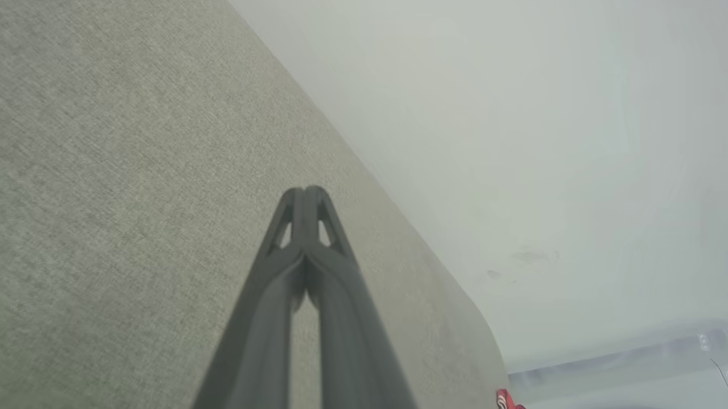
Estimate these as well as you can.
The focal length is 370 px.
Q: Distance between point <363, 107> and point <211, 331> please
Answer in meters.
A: 0.549 m
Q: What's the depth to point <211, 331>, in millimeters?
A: 189 mm
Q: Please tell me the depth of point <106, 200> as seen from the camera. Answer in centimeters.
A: 16.2 cm
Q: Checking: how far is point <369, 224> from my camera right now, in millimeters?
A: 391 mm
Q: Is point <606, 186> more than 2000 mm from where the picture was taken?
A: no
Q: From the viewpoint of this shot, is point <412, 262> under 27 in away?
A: yes
